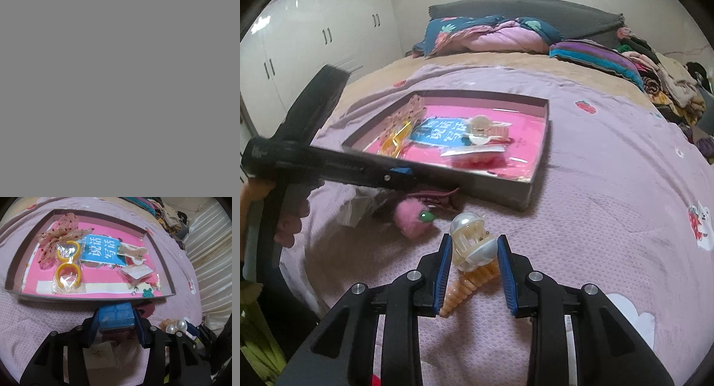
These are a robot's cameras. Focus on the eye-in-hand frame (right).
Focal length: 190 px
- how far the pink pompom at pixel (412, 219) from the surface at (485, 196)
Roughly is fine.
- Estimated: 3in.
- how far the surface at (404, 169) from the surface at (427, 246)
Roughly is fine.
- Estimated: 3in.
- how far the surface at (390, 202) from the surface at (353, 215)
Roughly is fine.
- Estimated: 2in.
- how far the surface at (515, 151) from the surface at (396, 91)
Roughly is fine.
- Estimated: 19in.
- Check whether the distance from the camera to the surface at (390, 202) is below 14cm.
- No
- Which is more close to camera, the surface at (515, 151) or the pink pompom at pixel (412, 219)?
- I'd say the pink pompom at pixel (412, 219).
